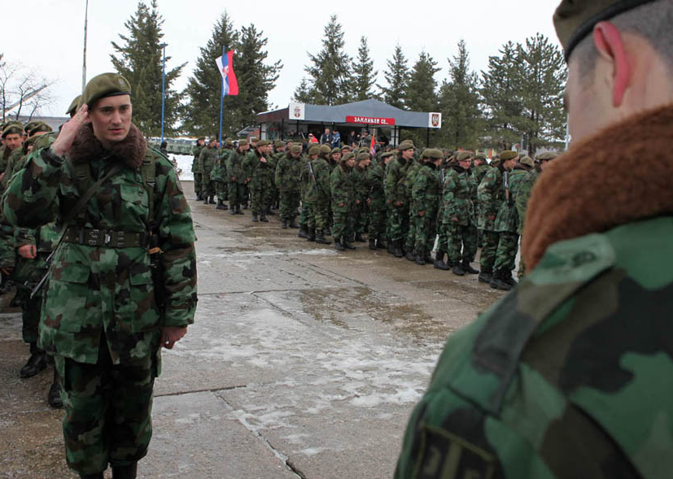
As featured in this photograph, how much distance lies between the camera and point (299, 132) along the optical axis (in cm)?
2965

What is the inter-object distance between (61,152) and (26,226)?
0.37 metres

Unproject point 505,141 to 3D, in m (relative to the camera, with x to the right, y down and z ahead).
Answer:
(13.38, -7.73, 54.20)

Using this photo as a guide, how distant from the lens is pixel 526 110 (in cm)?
5331

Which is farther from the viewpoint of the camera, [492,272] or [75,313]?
[492,272]

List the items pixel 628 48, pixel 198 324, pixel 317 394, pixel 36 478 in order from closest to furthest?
pixel 628 48 → pixel 36 478 → pixel 317 394 → pixel 198 324

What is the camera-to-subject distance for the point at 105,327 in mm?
2929

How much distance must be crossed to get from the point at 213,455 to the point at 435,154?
7798 mm

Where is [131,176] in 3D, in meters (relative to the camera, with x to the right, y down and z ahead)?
(-0.93, -0.28, 3.08)

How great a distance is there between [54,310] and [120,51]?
49.3m

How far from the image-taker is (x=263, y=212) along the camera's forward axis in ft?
52.8

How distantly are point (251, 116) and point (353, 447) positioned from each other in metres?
47.2

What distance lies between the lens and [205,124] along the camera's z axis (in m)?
48.3

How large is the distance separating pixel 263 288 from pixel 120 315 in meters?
5.36

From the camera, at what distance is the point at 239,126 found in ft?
161

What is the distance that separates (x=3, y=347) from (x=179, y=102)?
4557cm

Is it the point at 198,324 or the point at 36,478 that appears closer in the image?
the point at 36,478

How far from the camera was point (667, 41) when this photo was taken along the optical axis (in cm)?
90

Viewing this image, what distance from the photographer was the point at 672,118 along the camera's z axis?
2.66ft

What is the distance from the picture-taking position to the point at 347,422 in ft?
13.9

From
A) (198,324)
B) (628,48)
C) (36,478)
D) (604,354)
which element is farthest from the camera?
(198,324)

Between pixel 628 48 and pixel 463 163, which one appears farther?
pixel 463 163

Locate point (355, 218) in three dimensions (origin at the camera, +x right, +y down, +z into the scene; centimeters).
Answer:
(35, -40, 1289)
